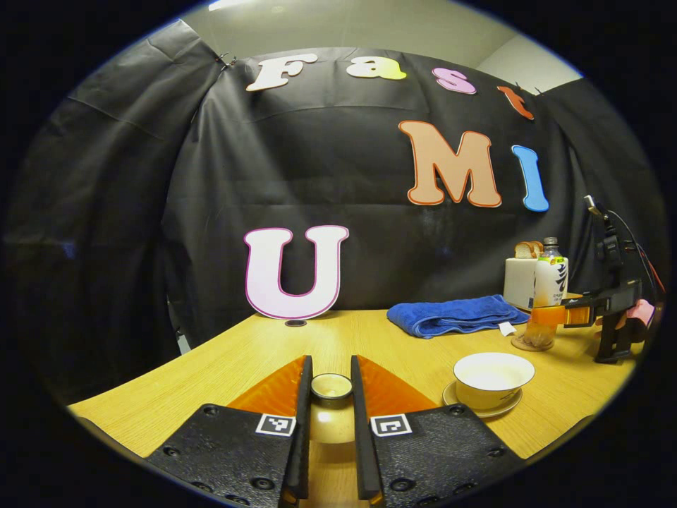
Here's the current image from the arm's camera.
Identify the one closer to the camera: the surface at <156, 202> or the wooden table at pixel <249, 353>.
Answer: wooden table at pixel <249, 353>
How far is the surface at <356, 259> from where the picture was taken? (in millimeters) Digits only.
Answer: 619
Work out how far the surface at <156, 360> is from the camera's viewpoint. (in millimeters) Digits only.
Answer: 413
How far is the surface at <197, 278> from me, looking through this camera? (in millimeters) Digits only.
Answer: 543
Find the depth of the surface at <366, 156>. (in millimeters) Digits only.
Answer: 590
